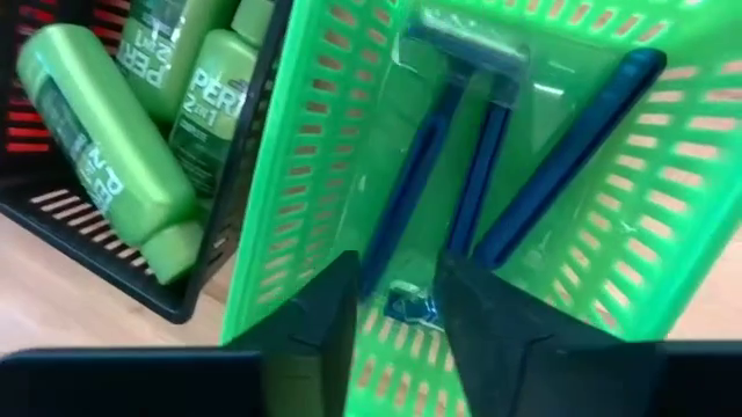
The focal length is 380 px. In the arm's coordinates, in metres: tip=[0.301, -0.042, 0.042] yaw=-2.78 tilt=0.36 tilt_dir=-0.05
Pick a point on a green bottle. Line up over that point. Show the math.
Green bottle: at (101, 126)
Going straight down, the gripper lands at: (434, 226)
Error right in the image ~ -0.107 m
Error up in the image ~ 0.040 m
Image right, in the arm's axes = (cos(yaw), sin(yaw)) = (cos(-2.78), sin(-2.78)) = (-0.935, -0.354)
Image up, in the arm's axes = (-sin(yaw), cos(yaw)) = (0.354, -0.935)
Move = error right * image right + error up * image up = -0.107 * (-0.935, -0.354) + 0.040 * (0.354, -0.935) = (0.114, 0.000) m
Goal = tip + move = (0.301, -0.042) + (0.114, 0.000) = (0.415, -0.042) m
Length of the move = sqrt(0.114**2 + 0.000**2) = 0.114 m
Lined up already (within 0.02 m)? 0.114 >= 0.02, so no
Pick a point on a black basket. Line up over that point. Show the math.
Black basket: at (44, 202)
Going straight down, the gripper lands at: (434, 226)
Error right in the image ~ -0.157 m
Error up in the image ~ 0.009 m
Image right, in the arm's axes = (cos(yaw), sin(yaw)) = (cos(-2.78), sin(-2.78)) = (-0.935, -0.354)
Image up, in the arm's axes = (-sin(yaw), cos(yaw)) = (0.354, -0.935)
Move = error right * image right + error up * image up = -0.157 * (-0.935, -0.354) + 0.009 * (0.354, -0.935) = (0.150, 0.047) m
Goal = tip + move = (0.301, -0.042) + (0.150, 0.047) = (0.451, 0.005) m
Length of the move = sqrt(0.150**2 + 0.047**2) = 0.157 m
Lined up already (within 0.02 m)? 0.157 >= 0.02, so no
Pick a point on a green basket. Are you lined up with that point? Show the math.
Green basket: at (615, 256)
Going straight down, the gripper lands at: (434, 226)
Error right in the image ~ 0.059 m
Error up in the image ~ 0.002 m
Image right, in the arm's axes = (cos(yaw), sin(yaw)) = (cos(-2.78), sin(-2.78)) = (-0.935, -0.354)
Image up, in the arm's axes = (-sin(yaw), cos(yaw)) = (0.354, -0.935)
Move = error right * image right + error up * image up = 0.059 * (-0.935, -0.354) + 0.002 * (0.354, -0.935) = (-0.054, -0.023) m
Goal = tip + move = (0.301, -0.042) + (-0.054, -0.023) = (0.247, -0.065) m
Length of the move = sqrt((-0.054)**2 + (-0.023)**2) = 0.059 m
Lined up (within 0.02 m)? 0.059 >= 0.02, so no
